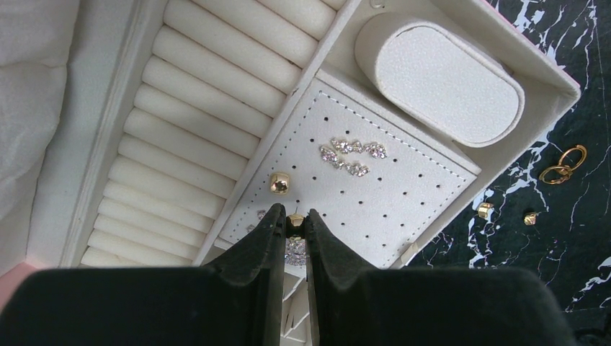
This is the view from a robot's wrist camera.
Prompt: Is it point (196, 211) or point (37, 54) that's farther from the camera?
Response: Point (196, 211)

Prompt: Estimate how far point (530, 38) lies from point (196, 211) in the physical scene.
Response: Approximately 0.233 meters

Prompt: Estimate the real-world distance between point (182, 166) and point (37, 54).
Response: Approximately 0.075 meters

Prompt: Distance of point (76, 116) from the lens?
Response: Approximately 0.129 meters

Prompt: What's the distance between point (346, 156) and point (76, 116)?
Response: Approximately 0.119 meters

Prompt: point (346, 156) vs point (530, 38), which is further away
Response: Point (530, 38)

